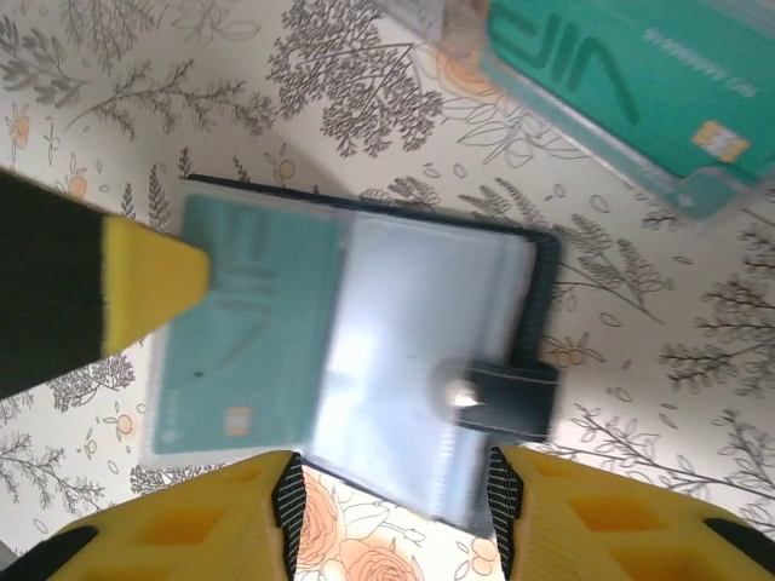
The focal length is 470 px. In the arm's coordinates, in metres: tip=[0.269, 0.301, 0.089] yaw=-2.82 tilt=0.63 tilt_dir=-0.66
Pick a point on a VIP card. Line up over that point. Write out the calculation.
VIP card: pixel (630, 85)
Going straight down, the gripper lands at: (465, 415)
Error right in the image ≈ 0.049 m
Error up in the image ≈ 0.088 m
Image right, in the arm's axes = (cos(yaw), sin(yaw)) = (cos(-2.82), sin(-2.82)) = (-0.949, -0.316)
Image up, in the arm's axes = (-sin(yaw), cos(yaw)) = (0.316, -0.949)
Move = error right × image right + error up × image up = 0.049 × (-0.949, -0.316) + 0.088 × (0.316, -0.949) = (-0.019, -0.099) m
New position = tip + move = (0.269, 0.301) + (-0.019, -0.099) = (0.250, 0.202) m
Distance to move = √((-0.019)² + (-0.099)²) = 0.101 m
Lined up to begin with (within 0.02 m)? 0.101 ≥ 0.02, so no
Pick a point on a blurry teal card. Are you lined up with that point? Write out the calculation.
Blurry teal card: pixel (231, 340)
Going straight down, the gripper lands at: (465, 415)
Error right in the image ≈ -0.075 m
Error up in the image ≈ 0.025 m
Image right, in the arm's axes = (cos(yaw), sin(yaw)) = (cos(-2.82), sin(-2.82)) = (-0.949, -0.316)
Image up, in the arm's axes = (-sin(yaw), cos(yaw)) = (0.316, -0.949)
Move = error right × image right + error up × image up = -0.075 × (-0.949, -0.316) + 0.025 × (0.316, -0.949) = (0.079, 0.000) m
New position = tip + move = (0.269, 0.301) + (0.079, 0.000) = (0.348, 0.301) m
Distance to move = √(0.079² + 0.000²) = 0.079 m
Lined up (within 0.02 m)? 0.079 ≥ 0.02, so no
